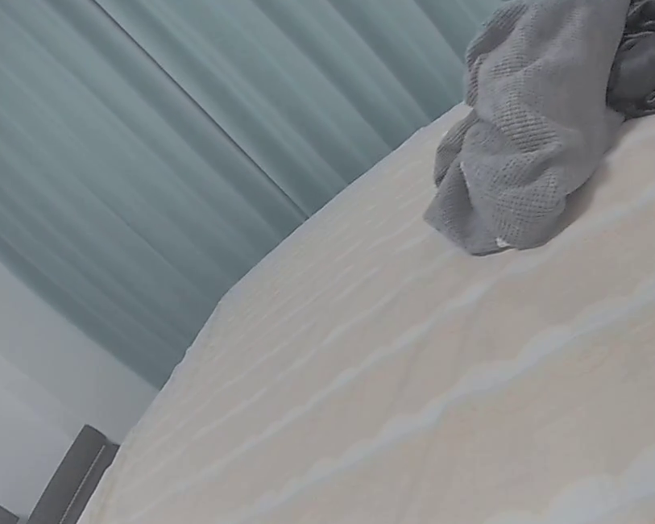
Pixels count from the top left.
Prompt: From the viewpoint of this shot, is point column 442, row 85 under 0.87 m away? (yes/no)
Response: No.

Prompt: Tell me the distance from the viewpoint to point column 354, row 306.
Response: 0.38 m.

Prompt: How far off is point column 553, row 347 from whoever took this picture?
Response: 0.15 m.

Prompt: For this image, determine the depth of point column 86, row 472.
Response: 2.04 m.

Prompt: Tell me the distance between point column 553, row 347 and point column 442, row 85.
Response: 1.38 m.

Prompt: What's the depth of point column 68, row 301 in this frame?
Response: 2.34 m.

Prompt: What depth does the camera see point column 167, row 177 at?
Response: 1.81 m.

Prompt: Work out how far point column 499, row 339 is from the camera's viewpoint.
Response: 0.19 m.

